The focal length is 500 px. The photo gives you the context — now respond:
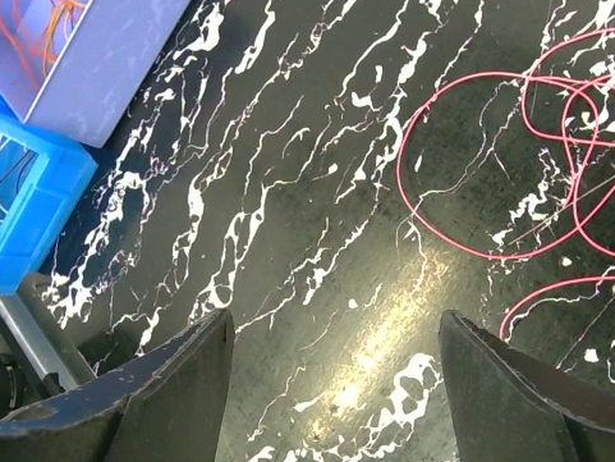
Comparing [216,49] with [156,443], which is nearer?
[156,443]

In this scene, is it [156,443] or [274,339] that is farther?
[274,339]

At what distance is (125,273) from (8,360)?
0.159 m

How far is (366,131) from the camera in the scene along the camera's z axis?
0.327 metres

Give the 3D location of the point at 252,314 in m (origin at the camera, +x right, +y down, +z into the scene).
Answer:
(-0.038, 0.058, 0.352)

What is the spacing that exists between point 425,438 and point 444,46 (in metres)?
0.233

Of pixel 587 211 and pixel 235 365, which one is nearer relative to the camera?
pixel 587 211

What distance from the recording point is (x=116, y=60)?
423mm

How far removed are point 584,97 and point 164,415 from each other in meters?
0.262

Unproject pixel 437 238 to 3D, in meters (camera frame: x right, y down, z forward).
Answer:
(0.077, 0.005, 0.290)

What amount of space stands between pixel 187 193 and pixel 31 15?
1.046 feet

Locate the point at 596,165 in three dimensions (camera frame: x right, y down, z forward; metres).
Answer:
(0.150, -0.034, 0.251)

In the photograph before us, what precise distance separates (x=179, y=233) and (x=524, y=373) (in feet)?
1.123

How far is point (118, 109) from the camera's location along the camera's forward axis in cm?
45.0

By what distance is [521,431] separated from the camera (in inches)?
3.15

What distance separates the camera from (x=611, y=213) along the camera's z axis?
0.798 ft

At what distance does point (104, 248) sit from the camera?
447 mm

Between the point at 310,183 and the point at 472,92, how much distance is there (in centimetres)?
11.9

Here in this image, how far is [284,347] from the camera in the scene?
33.4 cm

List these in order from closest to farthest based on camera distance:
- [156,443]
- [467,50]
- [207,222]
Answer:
1. [156,443]
2. [467,50]
3. [207,222]

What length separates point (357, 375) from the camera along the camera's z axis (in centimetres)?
30.3

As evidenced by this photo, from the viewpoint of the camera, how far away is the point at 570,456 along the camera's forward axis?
0.204 ft

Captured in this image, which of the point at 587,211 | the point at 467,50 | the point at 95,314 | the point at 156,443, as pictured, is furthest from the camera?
the point at 95,314
